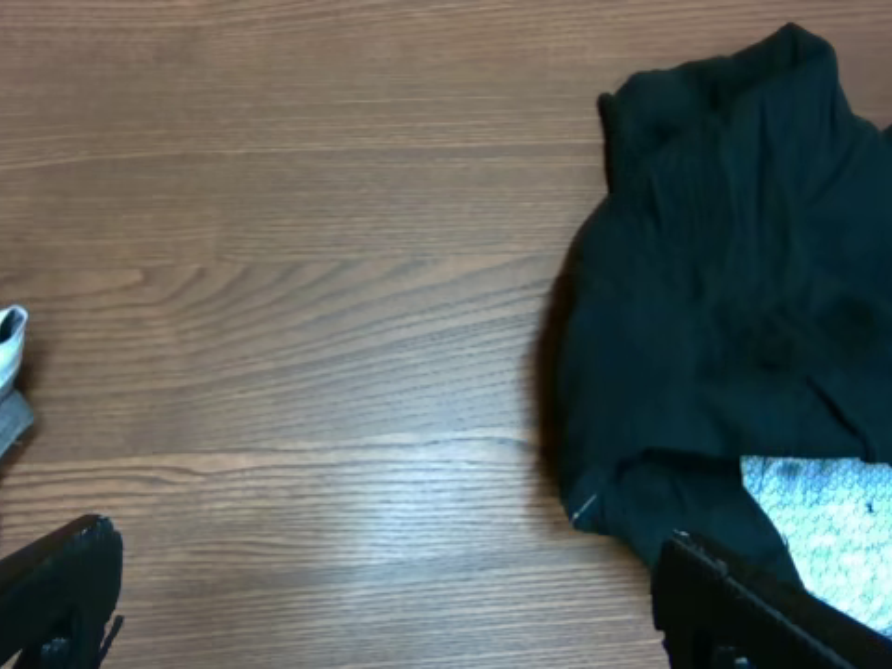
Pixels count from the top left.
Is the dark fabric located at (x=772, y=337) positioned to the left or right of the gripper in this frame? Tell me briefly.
The dark fabric located at (x=772, y=337) lies to the gripper's right.

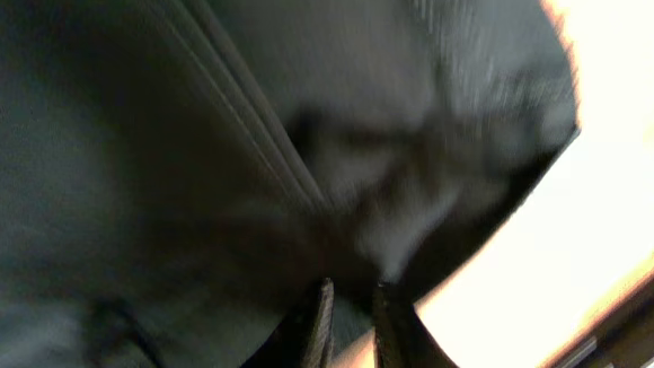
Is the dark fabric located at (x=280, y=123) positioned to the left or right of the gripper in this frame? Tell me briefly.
The dark fabric located at (x=280, y=123) lies to the gripper's left.

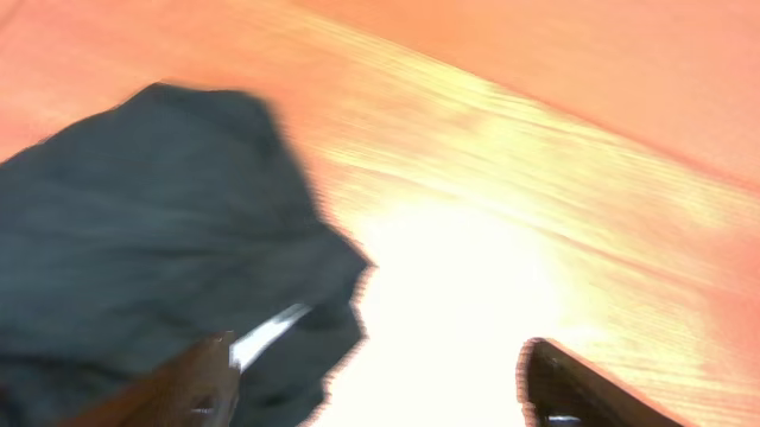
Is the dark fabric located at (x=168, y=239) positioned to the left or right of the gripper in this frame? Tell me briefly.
The dark fabric located at (x=168, y=239) lies to the gripper's left.

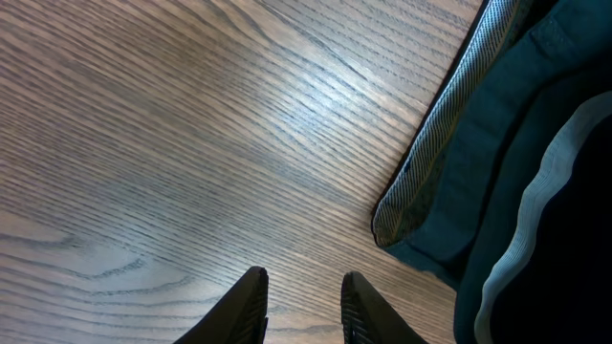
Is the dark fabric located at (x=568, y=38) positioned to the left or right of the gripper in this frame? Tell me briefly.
The dark fabric located at (x=568, y=38) lies to the gripper's right.

